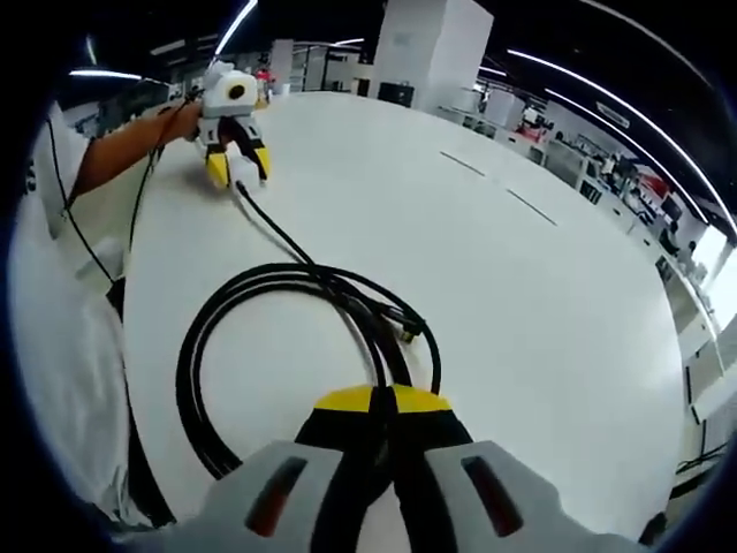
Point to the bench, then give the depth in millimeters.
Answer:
(518, 264), 239 millimeters

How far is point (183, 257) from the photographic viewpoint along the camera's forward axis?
16.6 cm

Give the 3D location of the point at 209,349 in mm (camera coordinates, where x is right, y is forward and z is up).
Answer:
(-110, 122, -44)

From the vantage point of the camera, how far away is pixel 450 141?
620mm

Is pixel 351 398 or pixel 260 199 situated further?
pixel 260 199

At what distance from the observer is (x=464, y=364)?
148 millimetres

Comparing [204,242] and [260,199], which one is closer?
[204,242]

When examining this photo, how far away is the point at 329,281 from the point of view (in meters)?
0.171

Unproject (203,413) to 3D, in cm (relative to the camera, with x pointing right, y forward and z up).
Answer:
(-10.2, 9.6, -7.6)

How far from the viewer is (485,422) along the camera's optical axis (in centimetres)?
12.1

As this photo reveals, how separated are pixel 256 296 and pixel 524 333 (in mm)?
211

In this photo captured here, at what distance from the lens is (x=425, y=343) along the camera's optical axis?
15.8 cm

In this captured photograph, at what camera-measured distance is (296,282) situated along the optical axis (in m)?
0.172

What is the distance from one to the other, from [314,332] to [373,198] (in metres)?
0.184

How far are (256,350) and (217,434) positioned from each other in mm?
60

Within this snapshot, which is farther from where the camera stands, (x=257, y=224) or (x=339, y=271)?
(x=257, y=224)

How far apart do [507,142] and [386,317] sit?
2.469 metres

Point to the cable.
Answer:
(266, 288)

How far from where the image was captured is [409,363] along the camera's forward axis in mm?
147
